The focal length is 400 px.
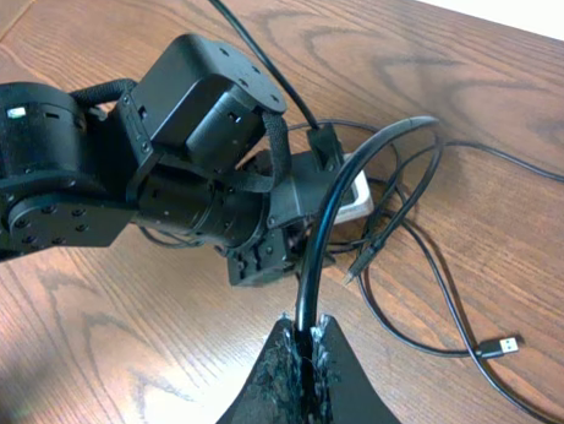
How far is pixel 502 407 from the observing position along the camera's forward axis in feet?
1.071

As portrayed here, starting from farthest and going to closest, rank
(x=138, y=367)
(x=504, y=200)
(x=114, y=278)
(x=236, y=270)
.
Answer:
(x=114, y=278) → (x=138, y=367) → (x=504, y=200) → (x=236, y=270)

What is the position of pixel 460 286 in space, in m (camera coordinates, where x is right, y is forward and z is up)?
(0.170, 0.369, -0.070)

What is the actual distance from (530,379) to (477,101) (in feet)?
0.918

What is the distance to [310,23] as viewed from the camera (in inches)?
21.22

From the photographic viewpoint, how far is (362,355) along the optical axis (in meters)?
0.379

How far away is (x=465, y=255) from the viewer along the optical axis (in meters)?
0.376

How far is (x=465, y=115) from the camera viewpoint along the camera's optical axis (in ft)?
1.383

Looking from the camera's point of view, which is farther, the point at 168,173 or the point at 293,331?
the point at 168,173

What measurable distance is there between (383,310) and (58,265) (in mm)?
436

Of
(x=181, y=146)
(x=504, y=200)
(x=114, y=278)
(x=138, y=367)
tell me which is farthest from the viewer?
(x=114, y=278)

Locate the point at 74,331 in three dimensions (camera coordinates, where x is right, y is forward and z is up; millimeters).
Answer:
(-259, 504, -149)

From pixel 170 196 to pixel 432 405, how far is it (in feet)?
0.947

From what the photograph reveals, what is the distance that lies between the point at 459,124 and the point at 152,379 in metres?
0.439

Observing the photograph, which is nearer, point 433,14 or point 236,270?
point 236,270

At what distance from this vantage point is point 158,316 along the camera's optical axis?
1.541ft

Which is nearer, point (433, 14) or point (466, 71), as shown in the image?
point (466, 71)

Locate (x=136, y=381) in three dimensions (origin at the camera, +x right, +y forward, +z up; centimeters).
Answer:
(-16.4, 45.2, -19.1)

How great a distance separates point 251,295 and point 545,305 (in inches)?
11.19

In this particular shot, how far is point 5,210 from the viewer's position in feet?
0.601

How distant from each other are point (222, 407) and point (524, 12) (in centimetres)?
52.9

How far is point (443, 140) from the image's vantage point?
42.1cm

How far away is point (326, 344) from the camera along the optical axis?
7.7 cm
